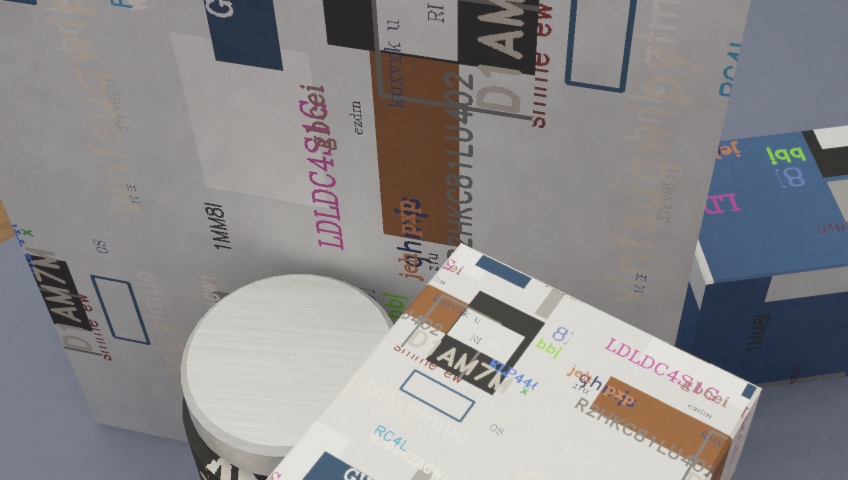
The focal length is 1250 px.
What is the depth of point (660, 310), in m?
0.346
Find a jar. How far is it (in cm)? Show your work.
Position in the image: (271, 368)
Edges: (191, 450), (333, 278)
Size in pixels = sqrt((333 - 191)^2 + (450 - 278)^2) = 223 px
Actual size: about 6.3 cm
Distance from the camera = focal length * actual size / size in pixels = 1250 * 6.3 / 223 = 35.3 cm
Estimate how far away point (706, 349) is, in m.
0.459
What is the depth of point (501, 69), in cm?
29.3
